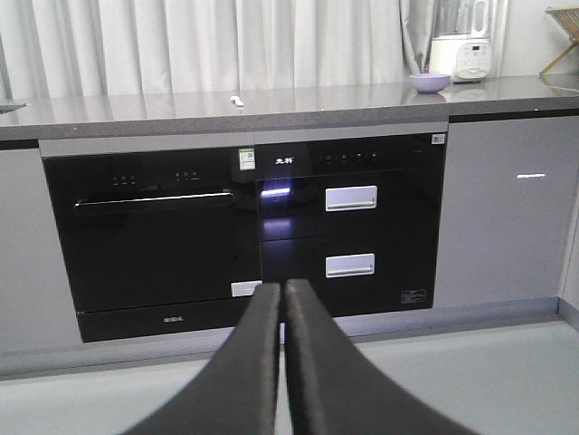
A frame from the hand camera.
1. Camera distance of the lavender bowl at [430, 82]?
147 cm
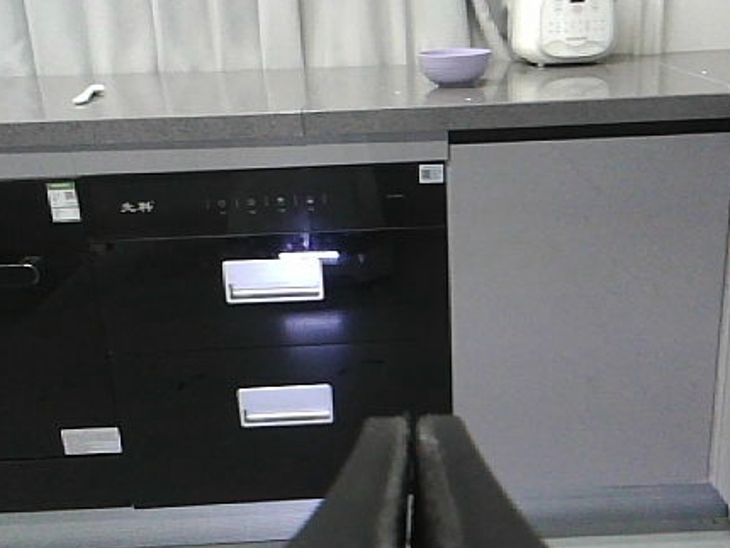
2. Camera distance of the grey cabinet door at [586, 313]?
144 cm
